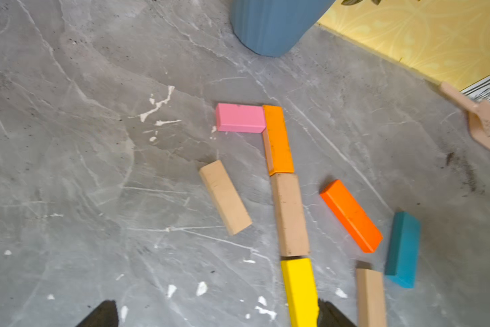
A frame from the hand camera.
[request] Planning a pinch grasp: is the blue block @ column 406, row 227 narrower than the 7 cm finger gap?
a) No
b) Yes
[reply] b
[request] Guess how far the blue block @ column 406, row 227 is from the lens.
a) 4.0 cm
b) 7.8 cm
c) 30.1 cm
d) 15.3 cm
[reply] c
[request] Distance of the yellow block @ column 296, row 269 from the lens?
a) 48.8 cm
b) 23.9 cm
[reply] b
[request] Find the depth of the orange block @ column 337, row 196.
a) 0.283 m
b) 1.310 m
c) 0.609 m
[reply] a
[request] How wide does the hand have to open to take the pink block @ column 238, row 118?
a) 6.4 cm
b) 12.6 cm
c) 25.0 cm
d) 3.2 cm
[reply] d
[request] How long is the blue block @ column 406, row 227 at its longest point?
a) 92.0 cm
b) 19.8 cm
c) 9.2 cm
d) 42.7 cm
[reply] c
